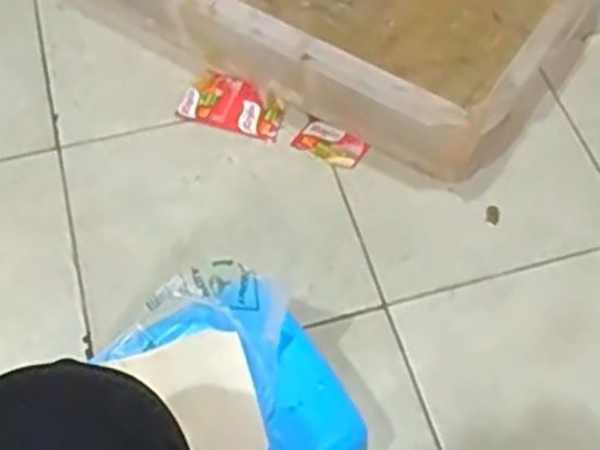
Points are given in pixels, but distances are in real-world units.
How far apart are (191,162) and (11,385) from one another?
0.58 metres

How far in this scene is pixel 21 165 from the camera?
0.93m

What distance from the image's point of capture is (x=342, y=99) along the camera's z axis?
960 millimetres

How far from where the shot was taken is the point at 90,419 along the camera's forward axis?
0.38 meters

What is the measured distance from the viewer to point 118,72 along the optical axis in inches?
39.53

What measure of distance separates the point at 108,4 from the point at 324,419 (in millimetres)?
669

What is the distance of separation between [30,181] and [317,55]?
35.8cm

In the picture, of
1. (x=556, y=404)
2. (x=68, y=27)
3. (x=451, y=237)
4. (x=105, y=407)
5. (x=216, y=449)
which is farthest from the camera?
(x=68, y=27)

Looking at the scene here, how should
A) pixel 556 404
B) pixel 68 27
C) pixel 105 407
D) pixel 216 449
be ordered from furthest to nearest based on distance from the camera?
pixel 68 27, pixel 556 404, pixel 216 449, pixel 105 407

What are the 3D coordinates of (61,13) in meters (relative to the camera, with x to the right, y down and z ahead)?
(-0.313, -0.277, 1.054)

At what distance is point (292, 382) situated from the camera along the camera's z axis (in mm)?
629

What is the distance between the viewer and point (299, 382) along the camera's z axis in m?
0.63

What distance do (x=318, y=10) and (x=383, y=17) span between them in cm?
8.9

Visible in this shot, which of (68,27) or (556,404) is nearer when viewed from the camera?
(556,404)

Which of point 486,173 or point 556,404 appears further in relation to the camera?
point 486,173

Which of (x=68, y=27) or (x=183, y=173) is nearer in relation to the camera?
(x=183, y=173)

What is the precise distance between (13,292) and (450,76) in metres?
0.57

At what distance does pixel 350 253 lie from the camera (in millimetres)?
874

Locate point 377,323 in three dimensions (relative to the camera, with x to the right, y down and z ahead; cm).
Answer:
(8.1, 10.3, 82.7)

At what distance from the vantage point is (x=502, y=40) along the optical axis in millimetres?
1031

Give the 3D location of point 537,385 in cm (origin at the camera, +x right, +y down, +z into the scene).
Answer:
(23.7, 16.0, 78.4)

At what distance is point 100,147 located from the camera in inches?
37.24
